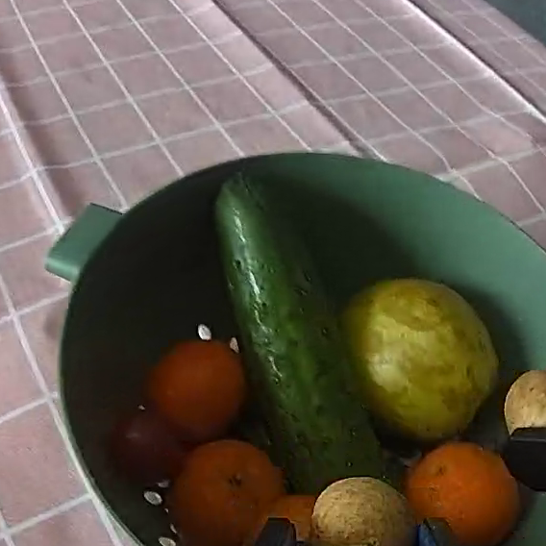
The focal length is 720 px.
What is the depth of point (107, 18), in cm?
44.9
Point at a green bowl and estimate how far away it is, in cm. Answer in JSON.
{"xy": [144, 273], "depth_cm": 25.1}
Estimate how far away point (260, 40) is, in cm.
46.9
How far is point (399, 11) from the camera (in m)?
0.546
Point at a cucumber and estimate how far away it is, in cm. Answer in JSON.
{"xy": [288, 329], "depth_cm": 25.4}
